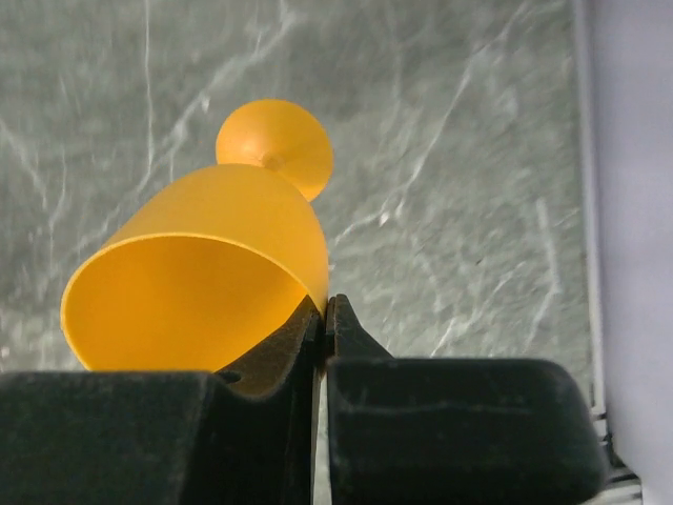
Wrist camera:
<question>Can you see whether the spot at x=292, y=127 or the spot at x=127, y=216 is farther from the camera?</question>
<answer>the spot at x=127, y=216</answer>
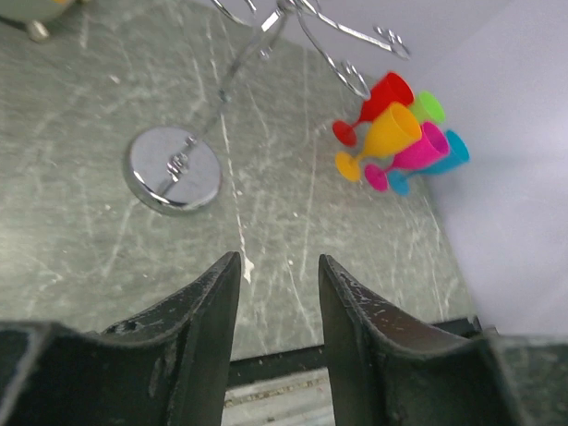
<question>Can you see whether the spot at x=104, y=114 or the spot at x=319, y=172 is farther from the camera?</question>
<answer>the spot at x=319, y=172</answer>
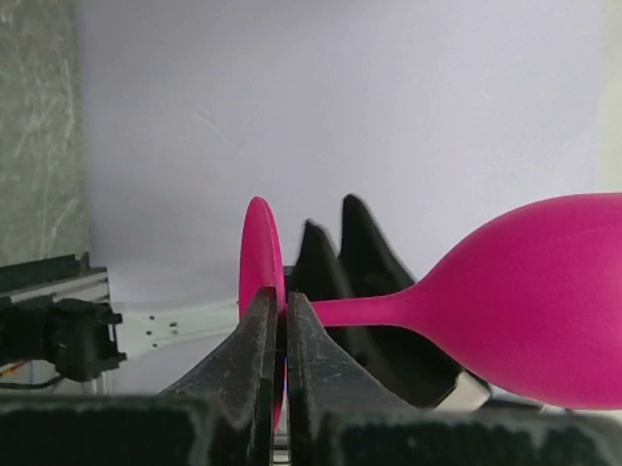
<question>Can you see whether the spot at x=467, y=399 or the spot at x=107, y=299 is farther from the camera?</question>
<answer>the spot at x=107, y=299</answer>
